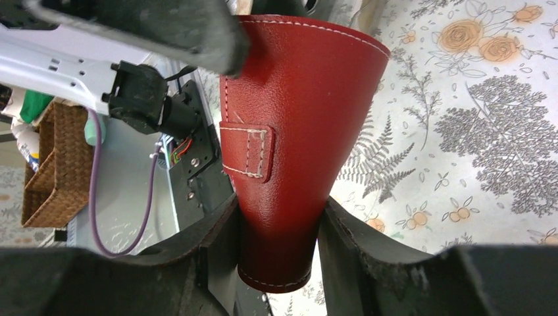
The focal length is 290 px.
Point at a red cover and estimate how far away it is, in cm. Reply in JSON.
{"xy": [295, 103], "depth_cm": 9.8}
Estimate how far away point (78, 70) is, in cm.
36.8
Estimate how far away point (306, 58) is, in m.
0.09
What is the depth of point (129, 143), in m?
0.63
